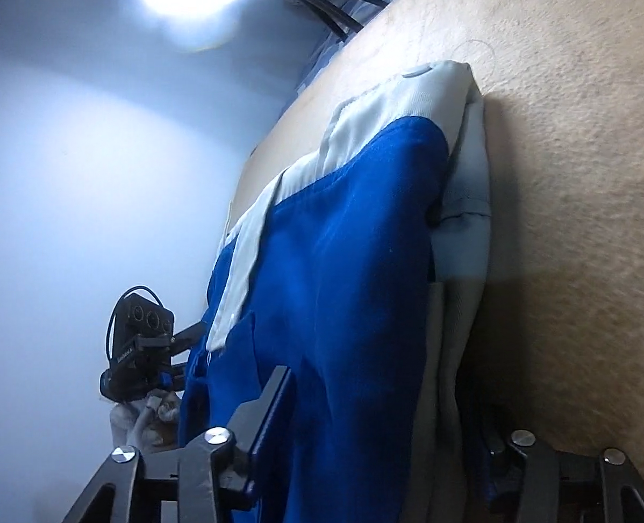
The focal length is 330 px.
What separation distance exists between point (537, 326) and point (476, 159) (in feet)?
0.221

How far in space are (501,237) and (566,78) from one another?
7.5cm

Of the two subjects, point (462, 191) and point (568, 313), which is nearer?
point (568, 313)

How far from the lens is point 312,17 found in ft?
2.985

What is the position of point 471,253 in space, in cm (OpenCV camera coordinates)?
(5.0, -0.3, 10.3)

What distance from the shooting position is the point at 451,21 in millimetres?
187

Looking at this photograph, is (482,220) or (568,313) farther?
(482,220)

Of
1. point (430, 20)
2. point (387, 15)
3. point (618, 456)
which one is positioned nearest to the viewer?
point (618, 456)

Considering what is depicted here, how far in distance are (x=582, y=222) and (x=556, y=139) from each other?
0.115ft

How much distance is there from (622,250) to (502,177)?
60mm

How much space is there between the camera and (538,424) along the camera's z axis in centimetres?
7.5

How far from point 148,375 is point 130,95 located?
67.0 cm

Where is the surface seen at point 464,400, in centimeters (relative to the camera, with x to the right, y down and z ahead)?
(4.3, 4.3, 8.9)

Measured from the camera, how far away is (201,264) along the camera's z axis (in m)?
0.656

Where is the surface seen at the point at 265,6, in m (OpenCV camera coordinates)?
(-0.213, -0.831, 0.832)

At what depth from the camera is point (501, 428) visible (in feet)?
0.232

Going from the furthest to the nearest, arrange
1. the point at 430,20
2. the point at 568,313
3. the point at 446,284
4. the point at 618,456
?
the point at 430,20 > the point at 446,284 > the point at 568,313 > the point at 618,456

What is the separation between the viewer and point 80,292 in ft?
1.721

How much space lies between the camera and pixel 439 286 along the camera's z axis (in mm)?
102

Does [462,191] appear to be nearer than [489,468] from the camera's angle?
No

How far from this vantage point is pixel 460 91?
122mm

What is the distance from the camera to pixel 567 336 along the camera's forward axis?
0.250 ft

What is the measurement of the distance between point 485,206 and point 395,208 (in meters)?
0.040
